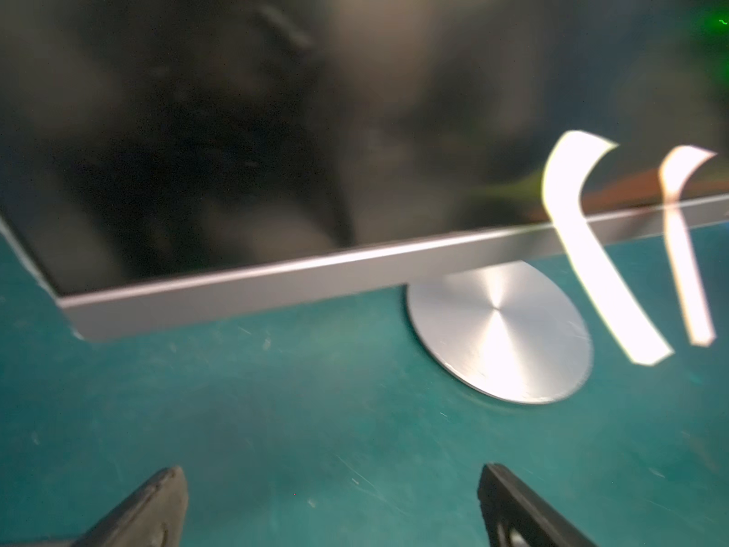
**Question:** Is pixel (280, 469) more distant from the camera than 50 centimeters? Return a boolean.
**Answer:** False

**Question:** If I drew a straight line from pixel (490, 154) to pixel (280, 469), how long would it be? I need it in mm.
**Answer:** Roughly 234 millimeters in a straight line.

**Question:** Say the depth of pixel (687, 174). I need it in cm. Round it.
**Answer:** About 14 centimeters from the camera.

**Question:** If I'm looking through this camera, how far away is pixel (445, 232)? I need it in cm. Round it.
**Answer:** I'd say 12 centimeters.

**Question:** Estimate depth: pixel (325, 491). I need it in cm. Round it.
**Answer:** The camera is 22 centimeters from pixel (325, 491).

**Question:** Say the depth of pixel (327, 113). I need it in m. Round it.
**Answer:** 0.07 meters from the camera.

